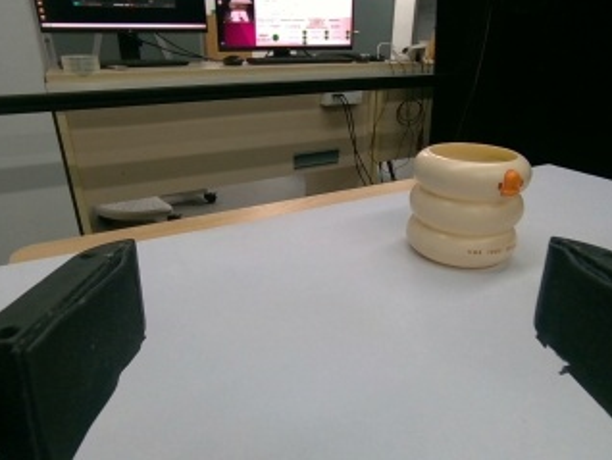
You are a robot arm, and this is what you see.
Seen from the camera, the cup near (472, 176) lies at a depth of 34.8 cm.
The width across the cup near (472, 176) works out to 9.8 cm.
